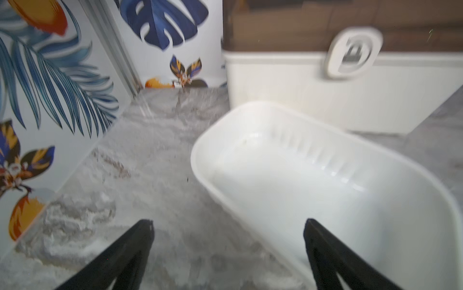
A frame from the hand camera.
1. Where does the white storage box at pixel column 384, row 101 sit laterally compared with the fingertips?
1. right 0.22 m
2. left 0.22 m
1
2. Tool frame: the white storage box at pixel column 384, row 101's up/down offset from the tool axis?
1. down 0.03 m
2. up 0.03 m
2
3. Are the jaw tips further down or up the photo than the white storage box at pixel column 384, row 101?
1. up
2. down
2
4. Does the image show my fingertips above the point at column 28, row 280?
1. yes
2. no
1
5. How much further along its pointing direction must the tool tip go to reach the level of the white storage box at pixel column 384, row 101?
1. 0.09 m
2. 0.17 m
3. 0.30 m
2
